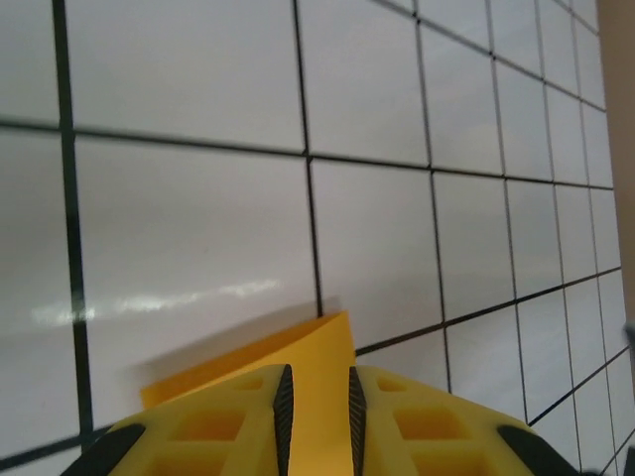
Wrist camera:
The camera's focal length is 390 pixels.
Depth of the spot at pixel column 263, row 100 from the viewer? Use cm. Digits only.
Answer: 18
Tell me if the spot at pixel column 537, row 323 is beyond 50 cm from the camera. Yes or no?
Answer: No.
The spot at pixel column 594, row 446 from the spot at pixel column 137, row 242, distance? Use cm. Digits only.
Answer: 48
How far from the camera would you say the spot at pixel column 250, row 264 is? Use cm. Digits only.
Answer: 17
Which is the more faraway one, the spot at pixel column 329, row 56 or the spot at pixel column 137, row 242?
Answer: spot at pixel column 329, row 56
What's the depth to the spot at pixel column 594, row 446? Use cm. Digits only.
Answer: 39
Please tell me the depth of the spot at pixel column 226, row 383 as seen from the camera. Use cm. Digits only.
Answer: 8
